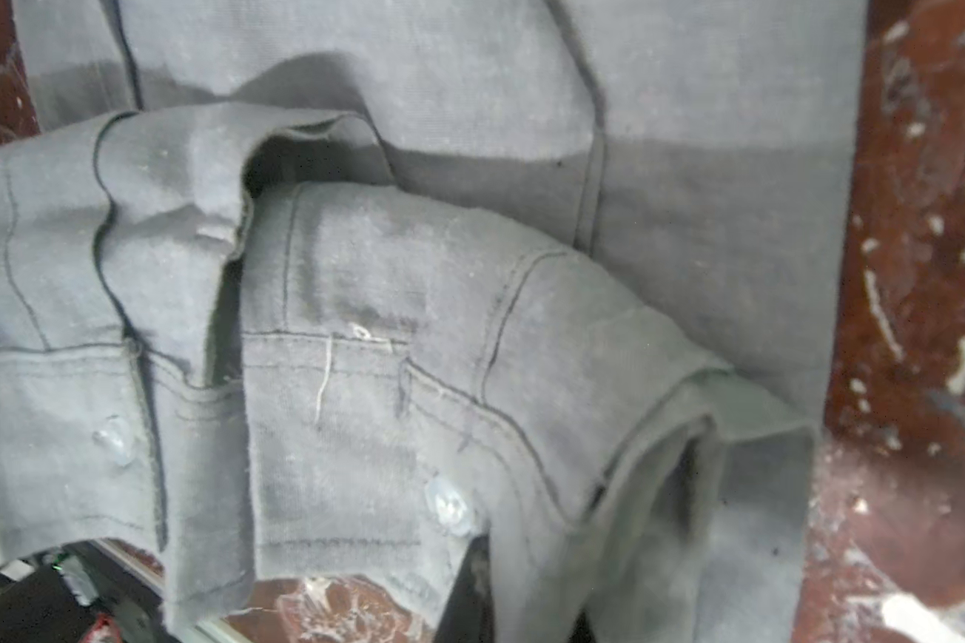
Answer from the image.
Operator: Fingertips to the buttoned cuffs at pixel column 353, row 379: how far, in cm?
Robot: ~4.4 centimeters
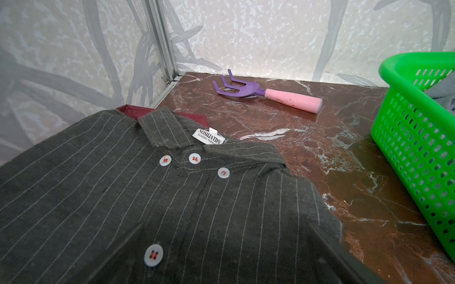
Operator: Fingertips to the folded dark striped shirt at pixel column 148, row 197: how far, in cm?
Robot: ~7.1 centimeters
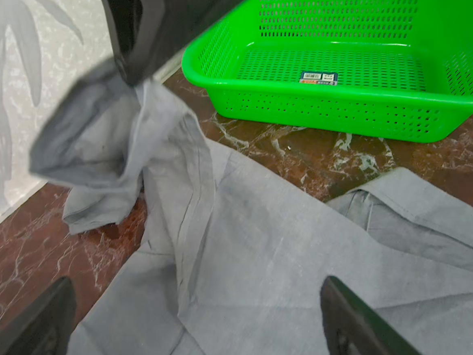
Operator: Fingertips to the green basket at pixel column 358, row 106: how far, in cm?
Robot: ~29.7 centimeters
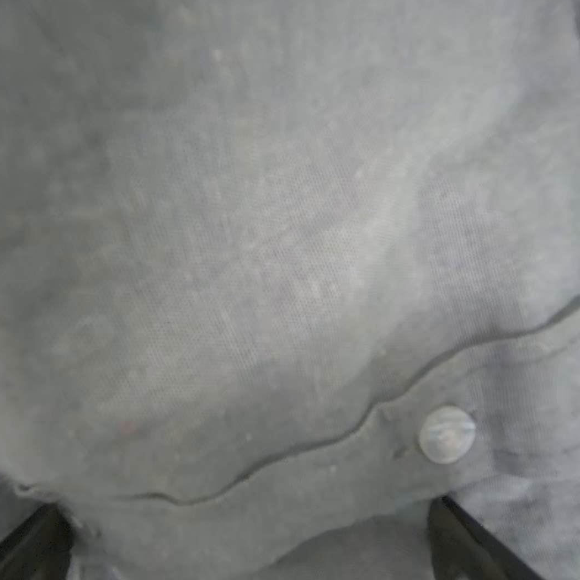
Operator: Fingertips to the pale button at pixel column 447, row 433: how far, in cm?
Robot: ~5.2 centimeters
